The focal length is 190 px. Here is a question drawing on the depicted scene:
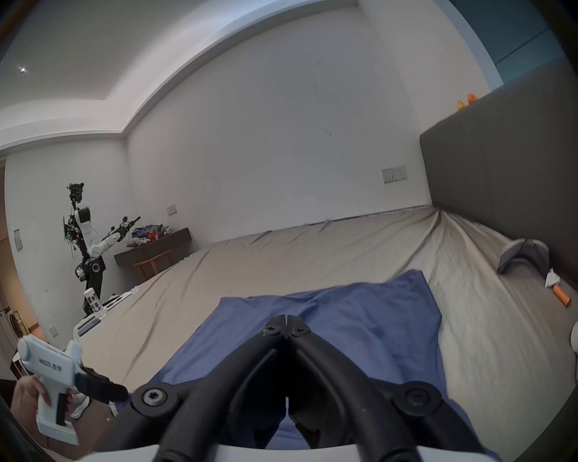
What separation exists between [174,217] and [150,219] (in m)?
0.526

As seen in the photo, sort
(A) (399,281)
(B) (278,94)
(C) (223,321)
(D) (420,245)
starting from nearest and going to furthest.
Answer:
(A) (399,281) → (C) (223,321) → (D) (420,245) → (B) (278,94)

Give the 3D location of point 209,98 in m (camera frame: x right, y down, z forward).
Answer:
(-0.738, -1.247, 1.416)

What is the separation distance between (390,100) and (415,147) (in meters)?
0.381

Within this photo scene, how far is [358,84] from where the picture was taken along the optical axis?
106.6cm

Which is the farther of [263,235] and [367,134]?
[263,235]

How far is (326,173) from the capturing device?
133.7 cm

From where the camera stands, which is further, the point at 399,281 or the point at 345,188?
the point at 345,188

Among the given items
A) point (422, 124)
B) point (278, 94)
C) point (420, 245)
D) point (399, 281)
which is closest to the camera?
point (399, 281)

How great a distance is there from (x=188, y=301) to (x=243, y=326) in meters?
0.358

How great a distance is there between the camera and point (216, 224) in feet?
5.771

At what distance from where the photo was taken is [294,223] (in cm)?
151.9

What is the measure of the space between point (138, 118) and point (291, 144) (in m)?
2.119

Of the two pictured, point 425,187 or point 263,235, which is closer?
point 425,187

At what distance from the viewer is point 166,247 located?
63.24 inches

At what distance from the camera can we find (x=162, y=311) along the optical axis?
0.612 m

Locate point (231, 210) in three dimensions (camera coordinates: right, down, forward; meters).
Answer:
(-0.515, -0.188, 1.662)

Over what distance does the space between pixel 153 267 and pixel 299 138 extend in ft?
5.534

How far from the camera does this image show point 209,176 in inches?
64.34

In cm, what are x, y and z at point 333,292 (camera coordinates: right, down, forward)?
(11.6, 15.8, 47.2)

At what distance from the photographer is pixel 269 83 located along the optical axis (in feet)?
4.077

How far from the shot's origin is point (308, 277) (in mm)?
638

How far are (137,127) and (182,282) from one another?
2.341 m
